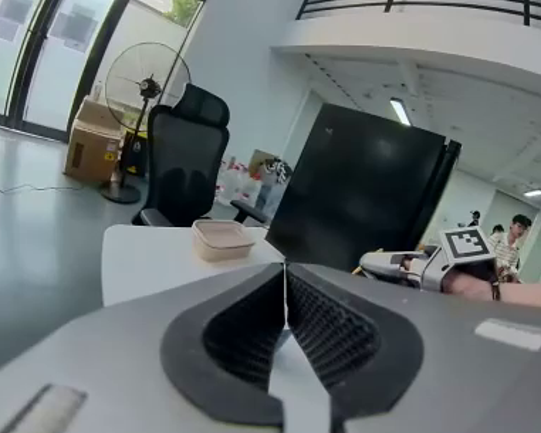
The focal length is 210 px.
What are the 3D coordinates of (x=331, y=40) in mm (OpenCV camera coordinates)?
(729, -2045, 1902)

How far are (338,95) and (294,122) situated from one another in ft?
4.38

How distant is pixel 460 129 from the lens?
9.188 ft

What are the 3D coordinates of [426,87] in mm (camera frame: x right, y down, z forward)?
(2221, -1687, 2188)

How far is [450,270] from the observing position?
0.23 metres

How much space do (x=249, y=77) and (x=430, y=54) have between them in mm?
2388

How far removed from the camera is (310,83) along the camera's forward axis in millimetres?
3346

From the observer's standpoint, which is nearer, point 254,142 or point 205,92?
point 205,92

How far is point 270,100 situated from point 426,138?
322.2 centimetres

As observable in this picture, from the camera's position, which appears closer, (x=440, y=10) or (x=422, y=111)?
(x=440, y=10)

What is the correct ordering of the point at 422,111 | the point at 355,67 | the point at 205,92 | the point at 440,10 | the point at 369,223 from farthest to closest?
the point at 422,111 → the point at 355,67 → the point at 440,10 → the point at 205,92 → the point at 369,223

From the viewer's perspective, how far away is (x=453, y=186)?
169.35 inches

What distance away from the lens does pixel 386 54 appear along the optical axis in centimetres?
162.8

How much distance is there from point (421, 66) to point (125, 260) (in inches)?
124.01

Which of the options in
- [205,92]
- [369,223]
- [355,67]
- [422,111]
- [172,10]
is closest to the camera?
[369,223]

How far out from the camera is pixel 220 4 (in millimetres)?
1867

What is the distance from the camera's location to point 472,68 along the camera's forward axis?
3.678ft

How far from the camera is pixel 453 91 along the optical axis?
1925 millimetres

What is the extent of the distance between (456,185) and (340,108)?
5.77 metres

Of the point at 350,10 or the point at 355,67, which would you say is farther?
the point at 355,67

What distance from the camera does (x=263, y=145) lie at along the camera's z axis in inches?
136.79

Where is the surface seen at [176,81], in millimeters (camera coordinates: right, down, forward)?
(-1219, -1625, 2208)

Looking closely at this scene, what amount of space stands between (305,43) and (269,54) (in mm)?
709
